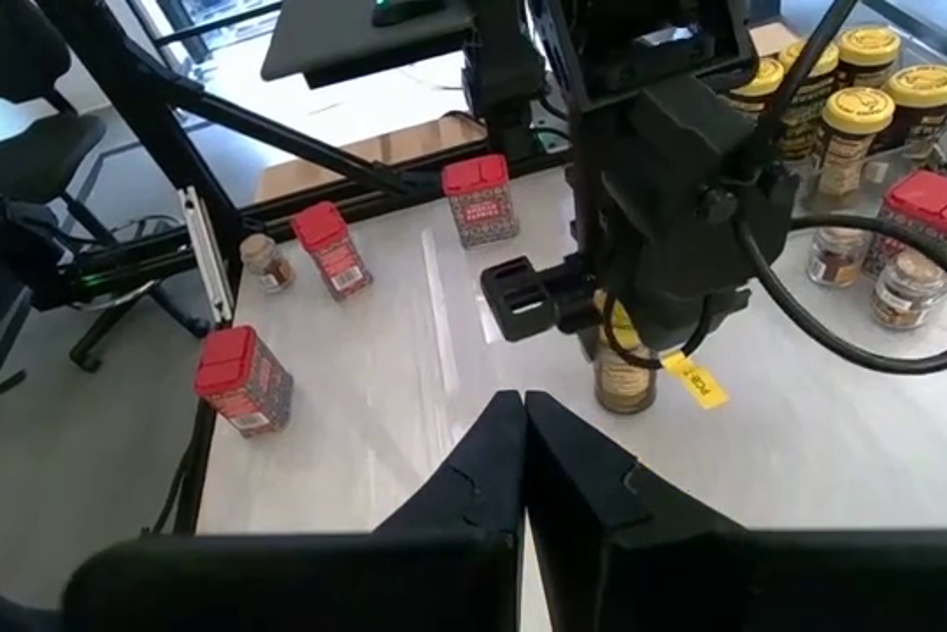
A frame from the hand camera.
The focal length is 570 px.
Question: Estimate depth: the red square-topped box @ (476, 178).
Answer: 57.3 centimetres or so.

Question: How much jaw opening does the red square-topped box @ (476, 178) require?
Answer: About 6.1 centimetres, judging by the image.

